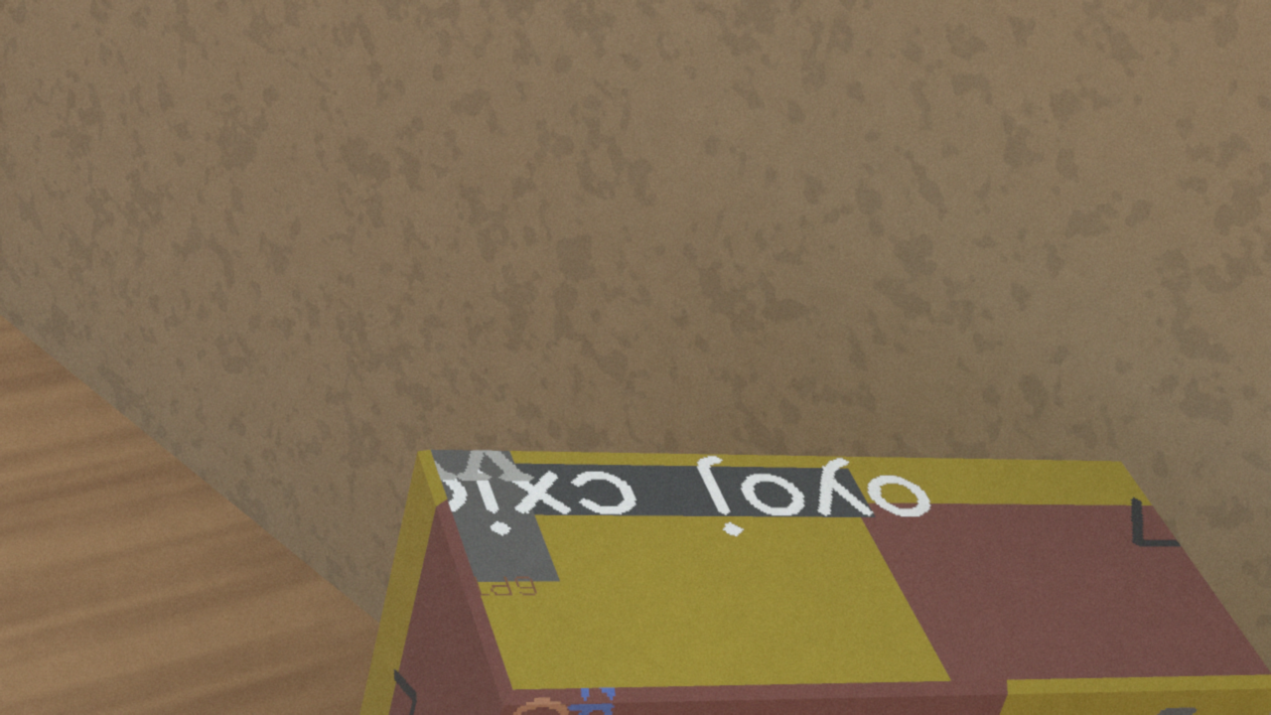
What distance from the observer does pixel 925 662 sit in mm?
190

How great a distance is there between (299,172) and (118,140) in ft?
0.121

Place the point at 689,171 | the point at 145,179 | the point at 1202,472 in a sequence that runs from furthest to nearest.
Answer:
the point at 145,179 → the point at 689,171 → the point at 1202,472

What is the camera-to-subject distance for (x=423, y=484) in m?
0.197

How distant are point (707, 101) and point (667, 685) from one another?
95mm

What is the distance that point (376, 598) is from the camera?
321 millimetres

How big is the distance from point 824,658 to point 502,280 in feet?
0.362

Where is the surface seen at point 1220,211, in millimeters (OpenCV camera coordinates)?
(54, -14, 222)

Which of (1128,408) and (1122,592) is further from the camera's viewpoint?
(1128,408)

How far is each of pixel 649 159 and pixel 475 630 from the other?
96 mm

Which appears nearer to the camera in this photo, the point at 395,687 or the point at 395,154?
the point at 395,687

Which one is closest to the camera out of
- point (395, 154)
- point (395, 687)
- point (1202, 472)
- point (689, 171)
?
point (395, 687)

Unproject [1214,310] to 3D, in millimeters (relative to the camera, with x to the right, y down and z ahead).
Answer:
(54, -4, 226)

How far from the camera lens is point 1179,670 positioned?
19.6 centimetres

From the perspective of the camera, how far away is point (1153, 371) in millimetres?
232

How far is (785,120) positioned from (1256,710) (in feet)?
0.275

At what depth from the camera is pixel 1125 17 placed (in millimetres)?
223

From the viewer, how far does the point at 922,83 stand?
240 millimetres

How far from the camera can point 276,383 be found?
322 millimetres

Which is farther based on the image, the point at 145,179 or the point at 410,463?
the point at 145,179

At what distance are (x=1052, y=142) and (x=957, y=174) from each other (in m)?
0.012

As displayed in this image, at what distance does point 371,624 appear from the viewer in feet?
1.056

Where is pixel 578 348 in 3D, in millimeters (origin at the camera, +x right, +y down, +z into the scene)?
(-7, -1, 283)
